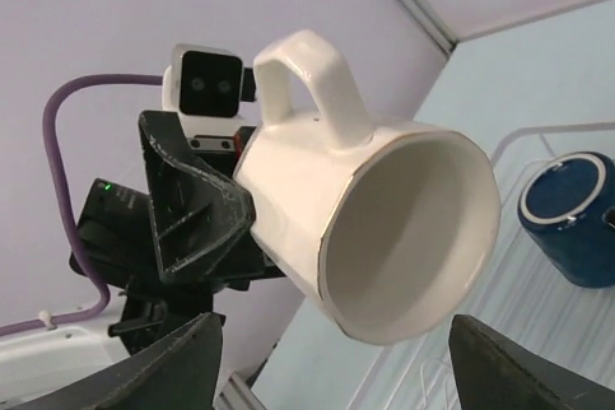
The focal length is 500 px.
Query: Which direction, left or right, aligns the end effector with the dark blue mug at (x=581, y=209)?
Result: right
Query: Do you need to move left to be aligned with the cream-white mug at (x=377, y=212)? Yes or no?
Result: no
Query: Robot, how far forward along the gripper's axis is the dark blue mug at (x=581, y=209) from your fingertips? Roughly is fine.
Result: 18 cm
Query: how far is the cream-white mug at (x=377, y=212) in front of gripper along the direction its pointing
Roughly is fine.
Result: 7 cm
